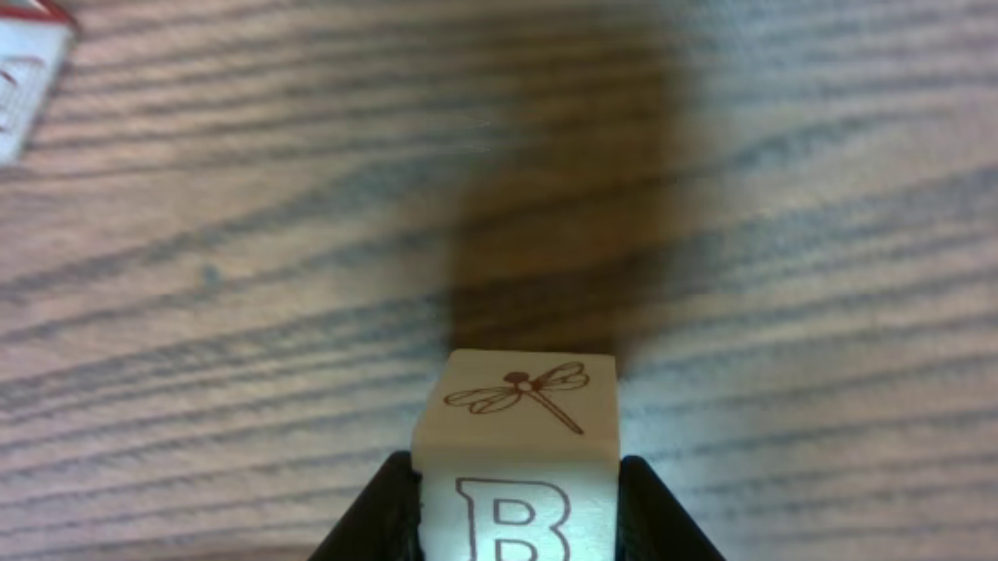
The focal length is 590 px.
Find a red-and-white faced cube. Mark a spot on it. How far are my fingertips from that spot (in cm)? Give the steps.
Where the fingertips would meet: pixel (536, 486), depth ≈ 9.5 cm
Red-and-white faced cube: pixel (516, 436), depth ≈ 8.4 cm
Ahead = object depth − fingertip depth = 8.4 − 9.5 = -1.1 cm
Right of the fingertips ≈ -0.3 cm
Down from the fingertips ≈ -1.1 cm
Straight-line distance = √(ahead² + right² + down²) = √((-1.1)² + (-0.3)² + (-1.1)²) = 1.6 cm
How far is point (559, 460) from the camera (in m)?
0.08
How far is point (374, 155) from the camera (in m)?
0.10
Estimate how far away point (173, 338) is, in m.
0.12
